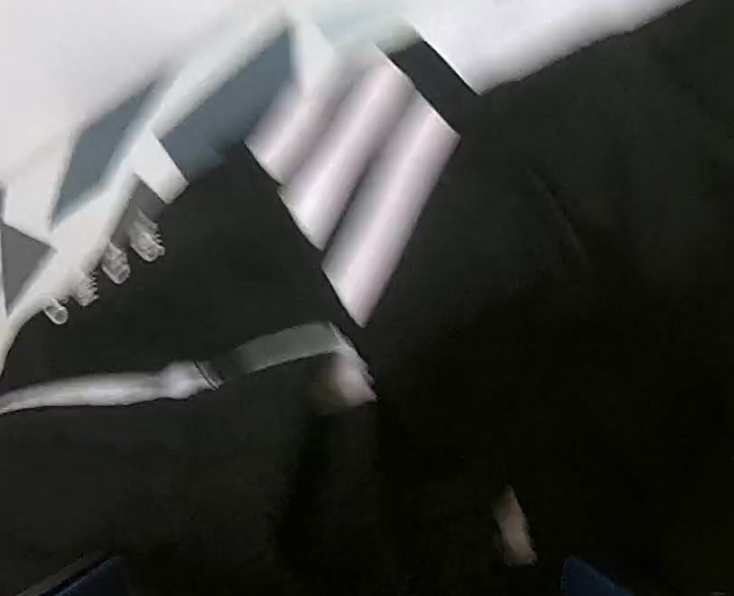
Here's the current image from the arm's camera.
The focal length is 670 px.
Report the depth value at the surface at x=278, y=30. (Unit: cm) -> 39.7
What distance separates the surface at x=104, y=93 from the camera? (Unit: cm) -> 49.5
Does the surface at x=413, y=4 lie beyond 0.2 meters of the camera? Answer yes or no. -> Yes.
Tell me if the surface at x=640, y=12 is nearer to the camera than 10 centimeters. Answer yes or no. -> No.
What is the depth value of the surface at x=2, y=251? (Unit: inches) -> 18.6
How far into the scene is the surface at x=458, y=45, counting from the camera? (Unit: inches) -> 11.3
